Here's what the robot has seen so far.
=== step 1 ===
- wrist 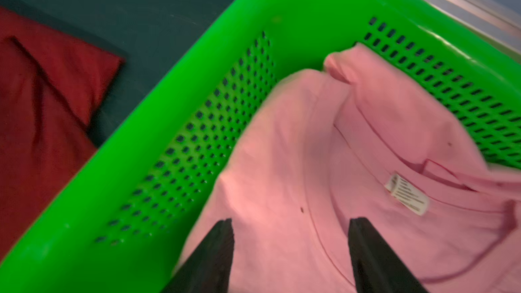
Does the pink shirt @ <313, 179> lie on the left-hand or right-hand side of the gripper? right
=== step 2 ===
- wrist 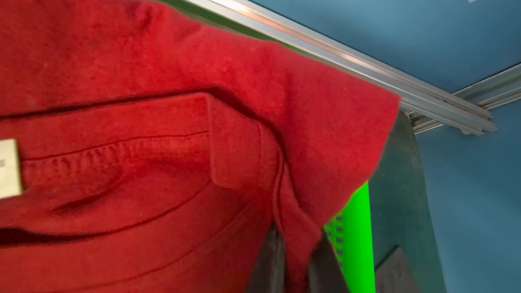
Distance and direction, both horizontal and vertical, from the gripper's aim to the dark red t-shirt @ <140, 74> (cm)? 7.2 left, 5.5 up
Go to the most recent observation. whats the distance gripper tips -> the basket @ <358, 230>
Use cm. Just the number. 10.5
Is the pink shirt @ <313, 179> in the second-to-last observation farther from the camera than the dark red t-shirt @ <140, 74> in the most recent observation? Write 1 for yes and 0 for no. 1
